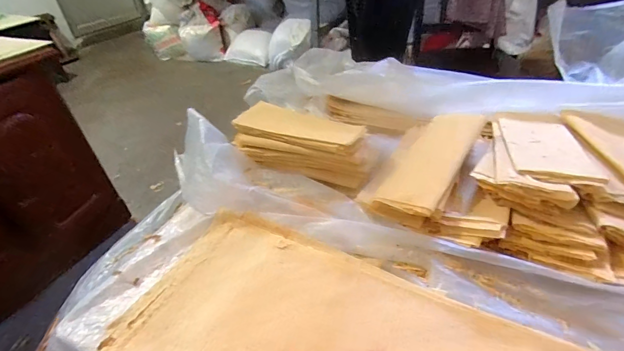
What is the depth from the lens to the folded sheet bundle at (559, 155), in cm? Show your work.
Opposite edges: (498, 120), (607, 181)
True size across the line of sight ≈ 22.3 cm
Size in the image = √((607 - 498)² + (181 - 120)²) = 125 px
Focal length ≈ 330 px
Distance from the camera = focal length × true size / size in the image = 330 × 22.3 / 125 = 58.9 cm
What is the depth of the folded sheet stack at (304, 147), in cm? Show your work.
Opposite edges: (232, 120), (373, 165)
True size across the line of sight ≈ 31.4 cm
Size in the image = √((373 - 232)² + (165 - 120)²) = 148 px
Distance from the camera = focal length × true size / size in the image = 330 × 31.4 / 148 = 70.0 cm
